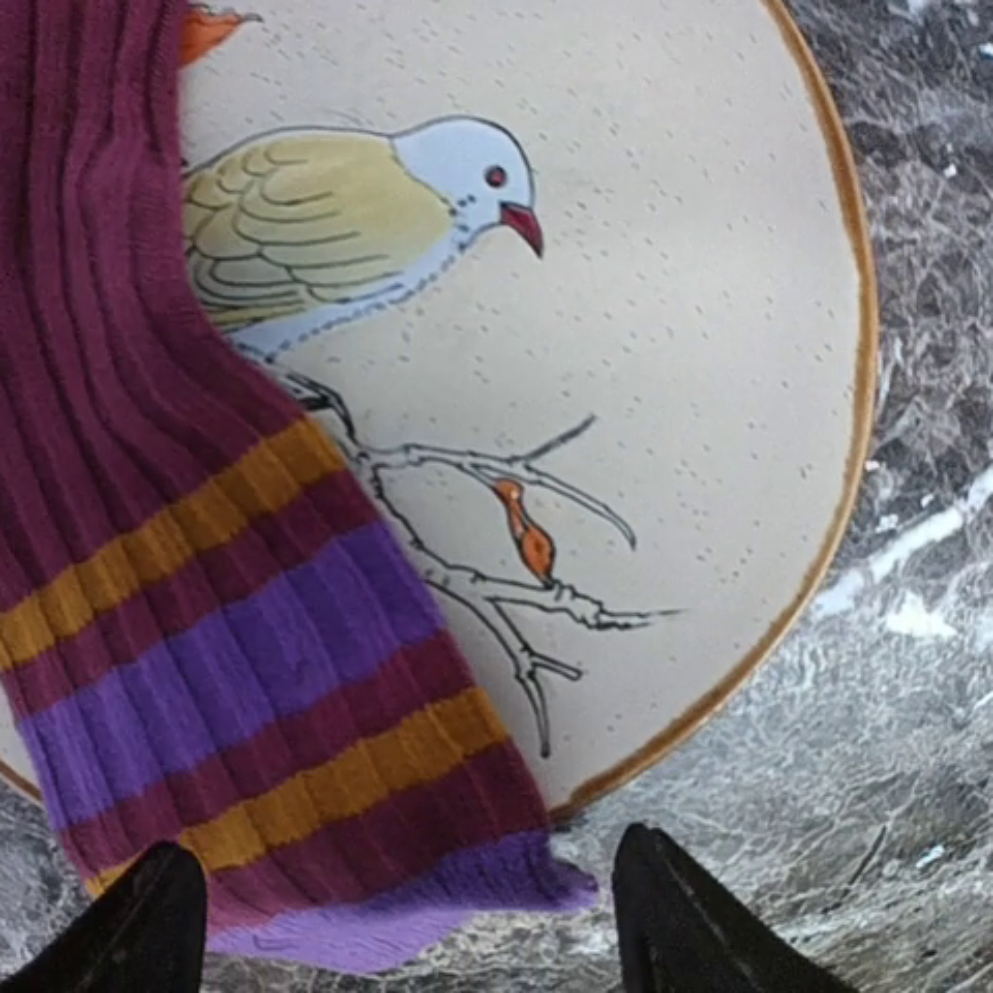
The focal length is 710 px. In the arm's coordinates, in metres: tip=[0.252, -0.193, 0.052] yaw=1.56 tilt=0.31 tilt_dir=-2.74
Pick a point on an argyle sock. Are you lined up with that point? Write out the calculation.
Argyle sock: pixel (234, 673)
Where the gripper would land: (416, 833)
Offset right in the picture ~ -0.030 m
Offset up in the picture ~ 0.022 m
Picture right, in the arm's axes = (cos(yaw), sin(yaw)) = (cos(1.56), sin(1.56)) = (0.011, 1.000)
Picture up, in the arm's axes = (-sin(yaw), cos(yaw)) = (-1.000, 0.011)
Move = offset right * picture right + offset up * picture up = -0.030 * (0.011, 1.000) + 0.022 * (-1.000, 0.011) = (-0.022, -0.030) m
Target = tip + move = (0.252, -0.193) + (-0.022, -0.030) = (0.230, -0.223) m
Length of the move = sqrt((-0.022)**2 + (-0.030)**2) = 0.037 m
Lined up (within 0.02 m)? 0.037 >= 0.02, so no
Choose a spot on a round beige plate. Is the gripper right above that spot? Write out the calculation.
Round beige plate: pixel (598, 356)
Where the gripper would land: (416, 833)
Offset right in the picture ~ 0.027 m
Offset up in the picture ~ 0.070 m
Picture right, in the arm's axes = (cos(yaw), sin(yaw)) = (cos(1.56), sin(1.56)) = (0.011, 1.000)
Picture up, in the arm's axes = (-sin(yaw), cos(yaw)) = (-1.000, 0.011)
Move = offset right * picture right + offset up * picture up = 0.027 * (0.011, 1.000) + 0.070 * (-1.000, 0.011) = (-0.070, 0.028) m
Target = tip + move = (0.252, -0.193) + (-0.070, 0.028) = (0.182, -0.165) m
Length of the move = sqrt((-0.070)**2 + 0.028**2) = 0.075 m
Lined up (within 0.02 m)? 0.075 >= 0.02, so no
